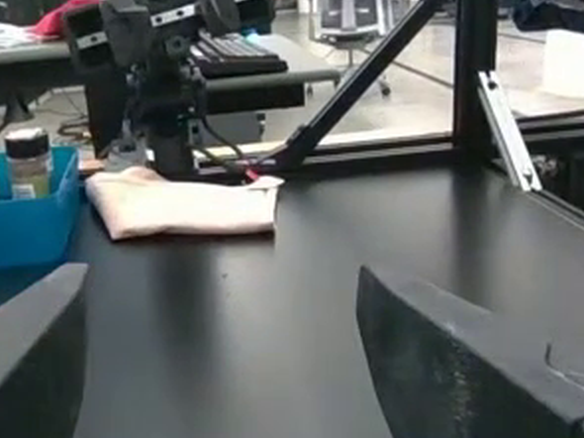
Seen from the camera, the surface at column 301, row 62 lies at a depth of 119.0 cm.
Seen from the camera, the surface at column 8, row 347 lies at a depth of 6.9 cm.
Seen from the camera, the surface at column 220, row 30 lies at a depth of 55.4 cm.
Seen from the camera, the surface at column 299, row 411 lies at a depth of 38.5 cm.
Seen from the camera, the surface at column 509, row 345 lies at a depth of 8.1 cm.
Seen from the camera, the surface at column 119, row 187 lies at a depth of 66.6 cm.
